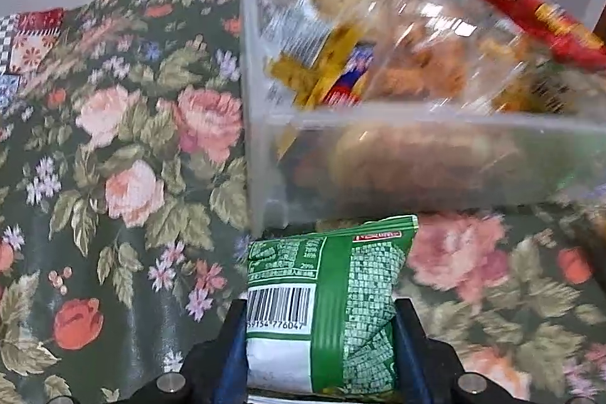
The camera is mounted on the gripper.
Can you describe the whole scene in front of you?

My gripper is at a small green and white packet with a barcode, which is in front of a translucent plastic bin. The bin holds several colourful packages, and everything rests on a dark green cloth printed with pink and red flowers. A bit of patchwork-patterned fabric shows in the upper left corner.

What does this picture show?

It shows a green and white packet between my gripper's fingers, next to a clear bin of packaged items on a floral-patterned surface.

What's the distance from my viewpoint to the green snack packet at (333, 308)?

10.6 cm.

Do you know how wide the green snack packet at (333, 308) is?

4.4 cm.

